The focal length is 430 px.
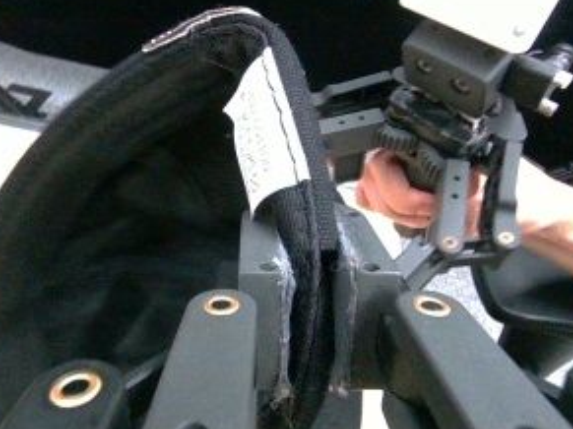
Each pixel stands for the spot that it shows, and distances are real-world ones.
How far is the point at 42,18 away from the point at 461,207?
1.43m

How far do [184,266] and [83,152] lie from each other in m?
0.07

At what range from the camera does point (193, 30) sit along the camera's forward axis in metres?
0.10

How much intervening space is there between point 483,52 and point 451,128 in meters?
0.04

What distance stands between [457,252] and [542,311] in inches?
9.26

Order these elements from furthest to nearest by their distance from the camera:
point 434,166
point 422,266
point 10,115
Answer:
point 10,115 > point 434,166 > point 422,266

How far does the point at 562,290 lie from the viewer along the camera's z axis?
0.38 metres

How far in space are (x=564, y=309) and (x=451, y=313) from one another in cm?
36.1

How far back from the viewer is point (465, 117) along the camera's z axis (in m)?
0.21

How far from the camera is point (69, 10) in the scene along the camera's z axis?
120.0 centimetres

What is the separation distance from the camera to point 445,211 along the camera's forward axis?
0.615ft

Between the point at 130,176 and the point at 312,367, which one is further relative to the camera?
the point at 130,176

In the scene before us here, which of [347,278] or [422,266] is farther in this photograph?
[422,266]

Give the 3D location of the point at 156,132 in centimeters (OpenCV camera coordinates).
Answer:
(-3.9, -2.4, 12.6)

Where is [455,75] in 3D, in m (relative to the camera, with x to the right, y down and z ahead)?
(0.076, -0.062, 0.195)

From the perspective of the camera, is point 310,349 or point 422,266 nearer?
point 310,349

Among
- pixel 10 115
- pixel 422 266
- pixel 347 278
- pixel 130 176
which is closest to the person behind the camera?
pixel 347 278

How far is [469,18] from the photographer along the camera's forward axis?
7.02 inches

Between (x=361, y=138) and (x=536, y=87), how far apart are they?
0.08 m

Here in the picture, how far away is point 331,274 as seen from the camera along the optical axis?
87mm

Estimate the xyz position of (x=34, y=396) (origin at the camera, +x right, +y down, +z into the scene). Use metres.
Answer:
(-0.032, 0.023, 0.053)

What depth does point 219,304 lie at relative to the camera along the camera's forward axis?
2.81 inches

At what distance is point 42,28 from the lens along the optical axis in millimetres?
1248
